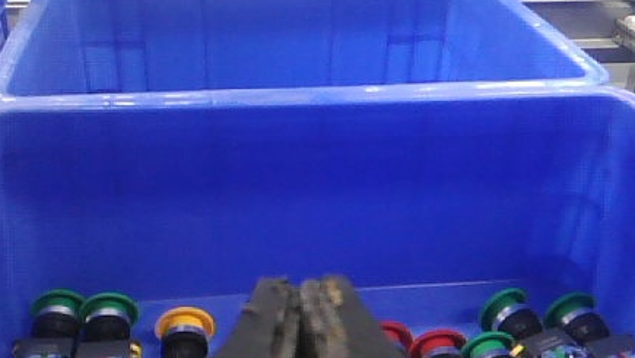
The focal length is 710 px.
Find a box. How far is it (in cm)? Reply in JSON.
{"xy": [116, 29], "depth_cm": 73.4}
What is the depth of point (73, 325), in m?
0.456
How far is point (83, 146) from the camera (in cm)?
44.5
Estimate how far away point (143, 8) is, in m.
0.728
